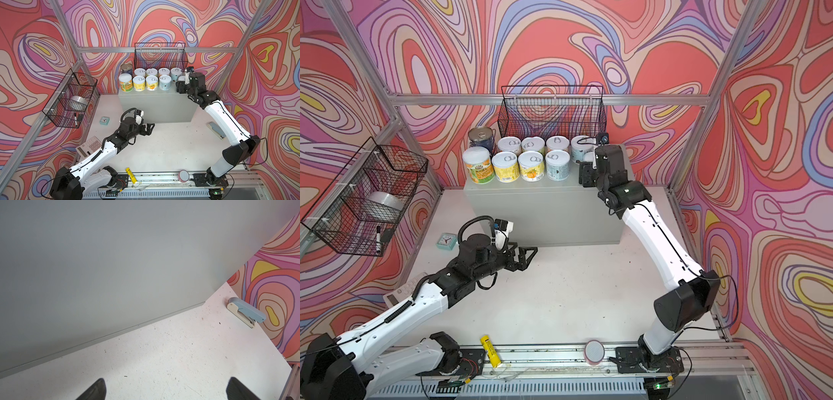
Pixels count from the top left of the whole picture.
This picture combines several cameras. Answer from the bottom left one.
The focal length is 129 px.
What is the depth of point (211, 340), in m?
0.411
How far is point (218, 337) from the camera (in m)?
0.434
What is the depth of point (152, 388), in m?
0.272
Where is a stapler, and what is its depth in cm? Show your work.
Location: (244, 312)
Endpoints: (228, 299), (260, 322)
Apparent size = sqrt((260 - 228)^2 + (322 - 299)^2) = 39 px
True size: about 15.3 cm
Distance = focal length * true size / apparent size = 129 * 15.3 / 39 = 50.6 cm
